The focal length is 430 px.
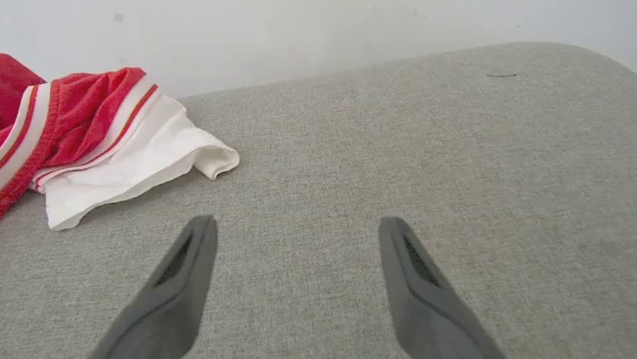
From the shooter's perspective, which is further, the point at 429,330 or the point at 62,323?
the point at 62,323

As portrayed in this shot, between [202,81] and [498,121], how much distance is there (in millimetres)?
344

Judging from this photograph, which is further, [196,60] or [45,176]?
[196,60]

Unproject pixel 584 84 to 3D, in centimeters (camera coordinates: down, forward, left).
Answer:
(-6.9, 31.4, -19.3)

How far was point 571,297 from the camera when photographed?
0.577 feet

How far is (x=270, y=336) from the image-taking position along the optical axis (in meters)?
0.169

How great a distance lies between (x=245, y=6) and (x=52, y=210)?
30.4 centimetres

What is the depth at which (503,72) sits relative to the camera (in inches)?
13.23

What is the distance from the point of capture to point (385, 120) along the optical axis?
0.948 ft

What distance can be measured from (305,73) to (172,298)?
0.450 meters

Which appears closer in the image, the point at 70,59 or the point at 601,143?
the point at 601,143

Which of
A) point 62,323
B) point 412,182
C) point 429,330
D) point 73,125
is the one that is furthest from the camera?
point 73,125

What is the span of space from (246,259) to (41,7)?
0.405 m

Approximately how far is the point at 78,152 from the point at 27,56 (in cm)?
28.6

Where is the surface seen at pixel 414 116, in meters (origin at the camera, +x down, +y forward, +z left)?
(-0.042, 0.289, -0.064)

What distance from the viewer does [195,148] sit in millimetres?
251

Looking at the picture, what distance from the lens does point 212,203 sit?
234 millimetres

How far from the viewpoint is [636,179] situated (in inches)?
9.05

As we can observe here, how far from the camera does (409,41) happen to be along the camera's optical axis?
0.491m

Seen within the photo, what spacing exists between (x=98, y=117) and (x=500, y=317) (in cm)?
25.7

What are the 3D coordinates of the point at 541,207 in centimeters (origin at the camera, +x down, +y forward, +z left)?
(1.4, 21.6, -11.0)

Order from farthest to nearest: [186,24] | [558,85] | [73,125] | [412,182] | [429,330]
[186,24] → [558,85] → [73,125] → [412,182] → [429,330]

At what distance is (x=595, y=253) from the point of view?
0.193m
